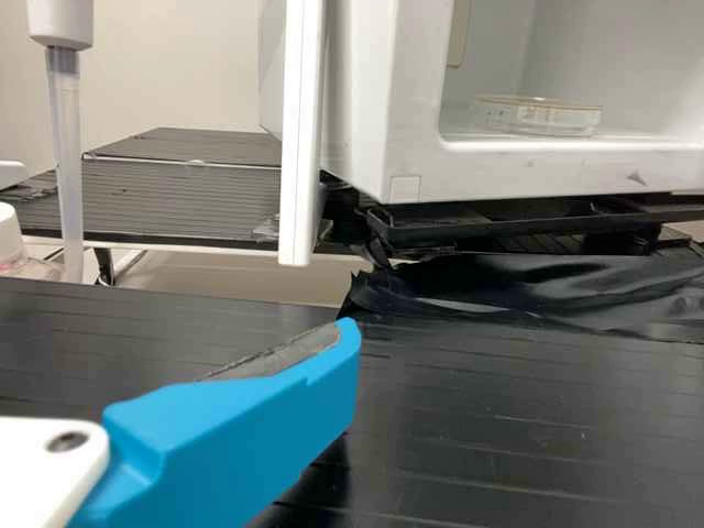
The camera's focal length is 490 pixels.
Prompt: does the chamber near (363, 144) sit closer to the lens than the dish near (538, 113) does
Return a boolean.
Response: true

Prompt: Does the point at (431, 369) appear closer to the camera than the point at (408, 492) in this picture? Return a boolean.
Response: false

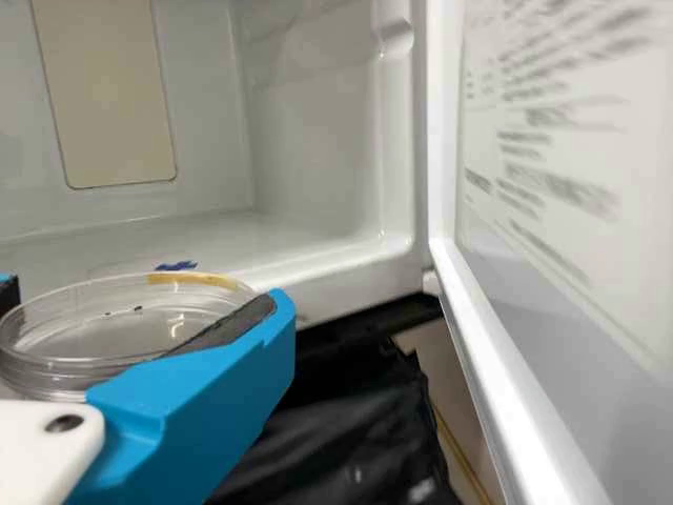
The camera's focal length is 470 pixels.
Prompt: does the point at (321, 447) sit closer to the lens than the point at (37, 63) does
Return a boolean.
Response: true

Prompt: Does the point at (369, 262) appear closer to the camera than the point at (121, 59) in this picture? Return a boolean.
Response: true

